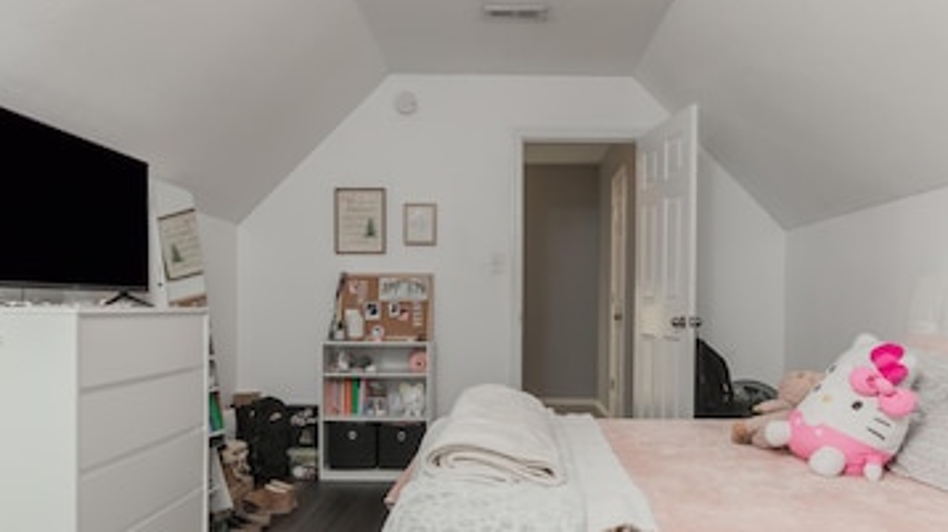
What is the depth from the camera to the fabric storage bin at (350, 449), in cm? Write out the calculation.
Edge pixels: (323, 445), (377, 445)
Actual size across the view: about 29.7 cm
Size in the image = 377 - 323 = 54 px
Focal length: about 740 px
Distance from the camera = focal length * actual size / size in the image = 740 * 29.7 / 54 = 407.0 cm
